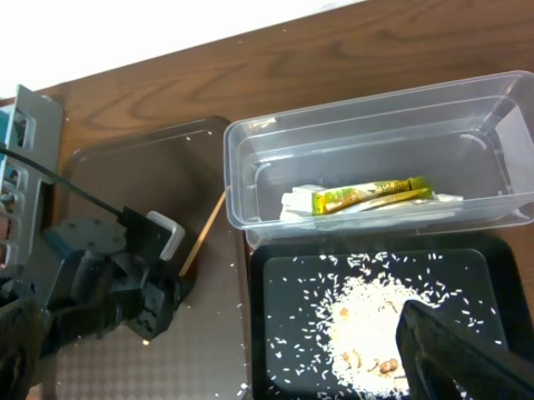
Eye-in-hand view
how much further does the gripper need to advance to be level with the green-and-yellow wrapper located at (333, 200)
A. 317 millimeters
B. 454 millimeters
A
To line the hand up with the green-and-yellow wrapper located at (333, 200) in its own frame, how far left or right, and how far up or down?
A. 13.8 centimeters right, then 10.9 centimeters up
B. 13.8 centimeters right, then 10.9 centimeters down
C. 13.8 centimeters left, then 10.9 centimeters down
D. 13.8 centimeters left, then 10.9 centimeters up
B
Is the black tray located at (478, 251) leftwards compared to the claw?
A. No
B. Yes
A
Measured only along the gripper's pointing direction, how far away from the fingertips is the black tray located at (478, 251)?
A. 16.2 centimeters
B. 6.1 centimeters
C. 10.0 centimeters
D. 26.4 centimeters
D
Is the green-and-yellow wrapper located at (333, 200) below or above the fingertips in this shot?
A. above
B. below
A
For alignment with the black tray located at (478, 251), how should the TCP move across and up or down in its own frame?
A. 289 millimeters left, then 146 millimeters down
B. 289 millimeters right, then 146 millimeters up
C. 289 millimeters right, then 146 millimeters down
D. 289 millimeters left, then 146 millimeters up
C
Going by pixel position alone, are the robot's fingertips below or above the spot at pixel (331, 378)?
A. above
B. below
A
